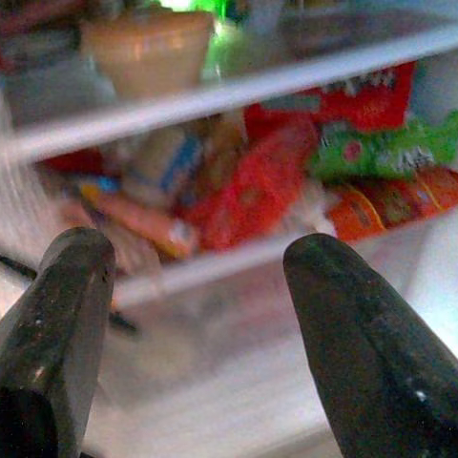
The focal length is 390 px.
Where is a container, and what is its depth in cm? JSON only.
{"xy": [152, 52], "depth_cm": 30.7}
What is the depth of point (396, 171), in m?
0.461
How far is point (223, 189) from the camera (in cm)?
45.3
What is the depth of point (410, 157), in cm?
44.3
